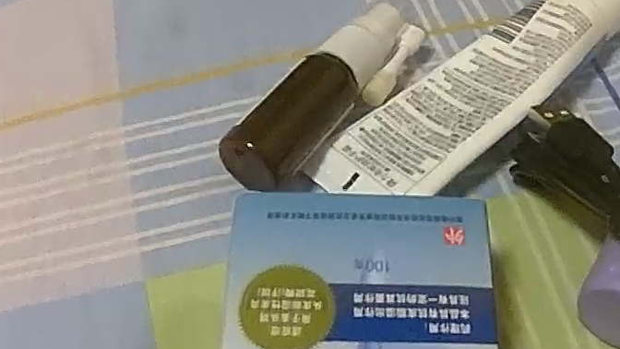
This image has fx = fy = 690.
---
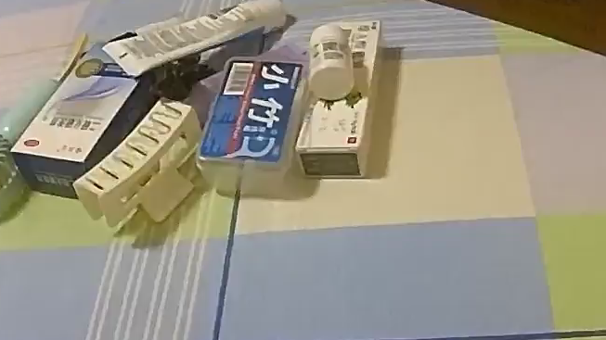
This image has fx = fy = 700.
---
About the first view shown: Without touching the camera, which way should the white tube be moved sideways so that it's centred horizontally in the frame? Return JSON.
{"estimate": "left"}
